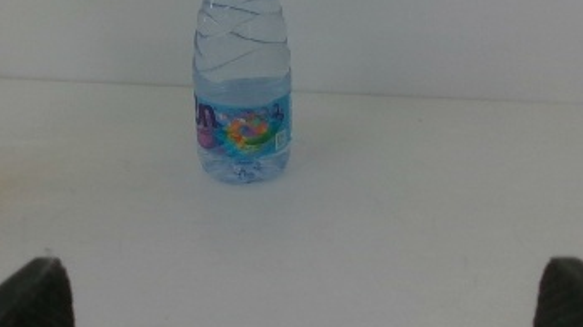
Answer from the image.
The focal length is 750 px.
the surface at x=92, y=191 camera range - 0.50 m.
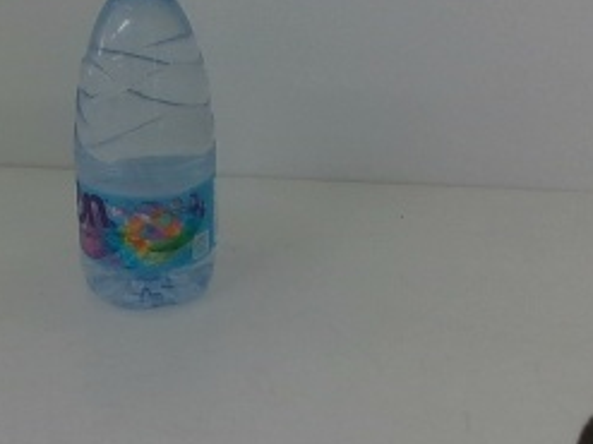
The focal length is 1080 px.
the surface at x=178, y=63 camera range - 0.46 m.
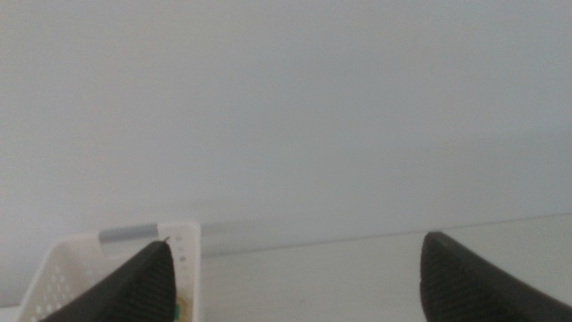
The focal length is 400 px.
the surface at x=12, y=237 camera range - 0.62 m.
